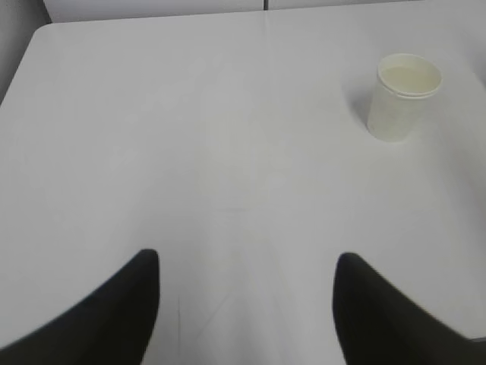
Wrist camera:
> Tell me the end-effector-frame translation to the paper cup seen at <403, 95>.
A) right by 0.17 metres; up by 0.00 metres; forward by 0.30 metres
B) left by 0.17 metres; up by 0.00 metres; forward by 0.30 metres
A
